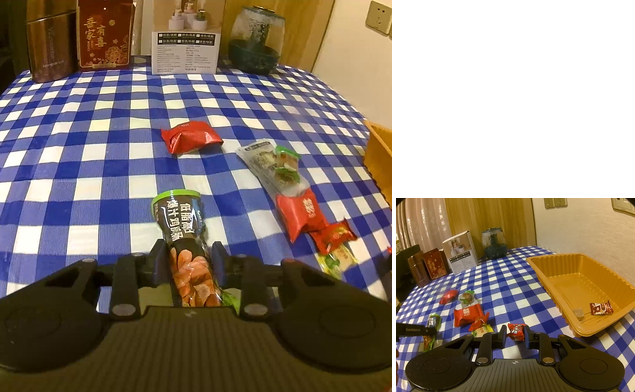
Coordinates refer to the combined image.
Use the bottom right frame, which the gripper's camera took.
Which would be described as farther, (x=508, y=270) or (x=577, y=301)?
(x=508, y=270)

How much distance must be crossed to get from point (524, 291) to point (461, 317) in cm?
17.1

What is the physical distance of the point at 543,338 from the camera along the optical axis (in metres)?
0.09

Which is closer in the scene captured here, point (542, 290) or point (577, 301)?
point (577, 301)

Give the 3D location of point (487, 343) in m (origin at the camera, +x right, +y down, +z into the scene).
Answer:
(-0.020, 0.031, 0.076)

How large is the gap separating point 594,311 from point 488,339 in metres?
0.22

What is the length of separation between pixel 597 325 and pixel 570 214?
442 mm

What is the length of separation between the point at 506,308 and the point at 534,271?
7.54 inches

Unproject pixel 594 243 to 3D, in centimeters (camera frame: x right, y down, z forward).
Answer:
(27.5, -19.7, 27.3)

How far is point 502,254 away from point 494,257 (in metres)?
0.04

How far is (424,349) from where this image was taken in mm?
170

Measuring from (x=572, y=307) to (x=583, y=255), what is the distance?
211 mm

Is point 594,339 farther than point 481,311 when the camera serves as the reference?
No

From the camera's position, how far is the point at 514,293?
29.7 cm

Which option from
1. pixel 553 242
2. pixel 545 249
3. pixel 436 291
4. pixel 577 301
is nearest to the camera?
pixel 577 301

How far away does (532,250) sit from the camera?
58.7 centimetres

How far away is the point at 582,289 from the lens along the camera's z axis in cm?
26.2

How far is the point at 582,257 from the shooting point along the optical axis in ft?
1.00

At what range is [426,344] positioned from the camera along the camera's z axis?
0.18 meters

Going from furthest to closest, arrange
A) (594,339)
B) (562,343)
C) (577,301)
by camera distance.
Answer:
(577,301), (594,339), (562,343)

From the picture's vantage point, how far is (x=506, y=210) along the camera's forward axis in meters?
0.49

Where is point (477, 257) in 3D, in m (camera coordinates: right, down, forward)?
(-0.209, -0.243, 0.561)

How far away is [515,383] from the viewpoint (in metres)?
0.04
